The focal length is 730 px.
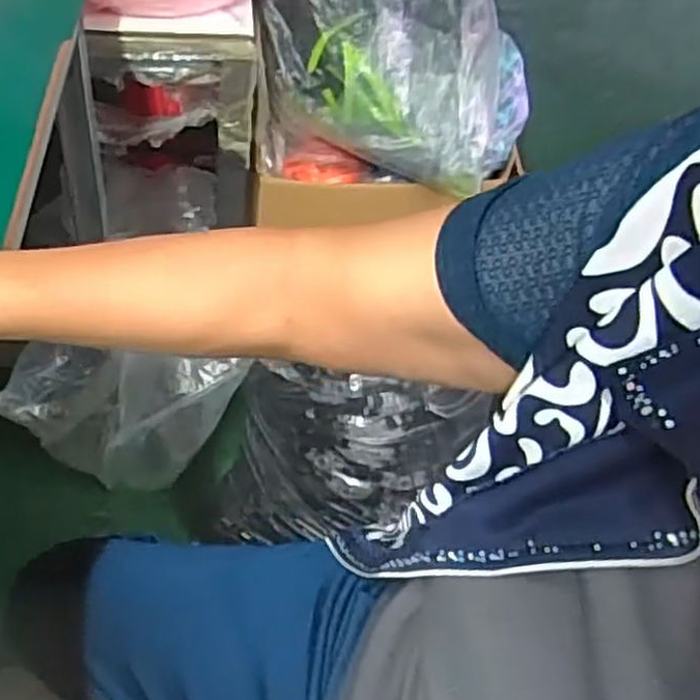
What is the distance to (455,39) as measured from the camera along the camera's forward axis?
97.3cm

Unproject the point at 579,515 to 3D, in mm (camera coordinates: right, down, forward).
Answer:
(82, 60, 281)

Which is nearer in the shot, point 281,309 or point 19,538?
point 281,309

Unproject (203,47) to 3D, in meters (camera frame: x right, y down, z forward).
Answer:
(-0.169, -0.348, 0.819)

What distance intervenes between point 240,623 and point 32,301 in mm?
279

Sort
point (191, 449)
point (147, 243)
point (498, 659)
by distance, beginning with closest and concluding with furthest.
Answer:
point (498, 659) < point (147, 243) < point (191, 449)

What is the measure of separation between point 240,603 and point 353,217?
2.161 ft

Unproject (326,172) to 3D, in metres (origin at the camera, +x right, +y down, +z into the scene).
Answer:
(-0.036, -0.253, 1.043)

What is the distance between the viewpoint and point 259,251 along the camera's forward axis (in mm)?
393

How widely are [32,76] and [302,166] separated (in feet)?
1.42

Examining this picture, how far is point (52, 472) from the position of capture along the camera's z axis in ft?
3.53

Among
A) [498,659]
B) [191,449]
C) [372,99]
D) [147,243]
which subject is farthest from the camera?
[191,449]

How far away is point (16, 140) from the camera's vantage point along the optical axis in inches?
27.82

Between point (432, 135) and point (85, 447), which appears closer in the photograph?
point (432, 135)

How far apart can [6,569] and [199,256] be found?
789 millimetres

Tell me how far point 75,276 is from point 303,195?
0.68m

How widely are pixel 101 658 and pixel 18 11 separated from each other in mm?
597

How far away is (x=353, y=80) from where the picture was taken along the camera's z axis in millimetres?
948

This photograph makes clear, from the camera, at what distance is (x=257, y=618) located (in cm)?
51.0

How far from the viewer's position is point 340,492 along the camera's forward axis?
1.02 m

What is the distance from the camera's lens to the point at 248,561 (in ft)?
1.75

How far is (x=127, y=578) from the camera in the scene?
1.749 feet

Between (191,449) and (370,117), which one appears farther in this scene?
(191,449)
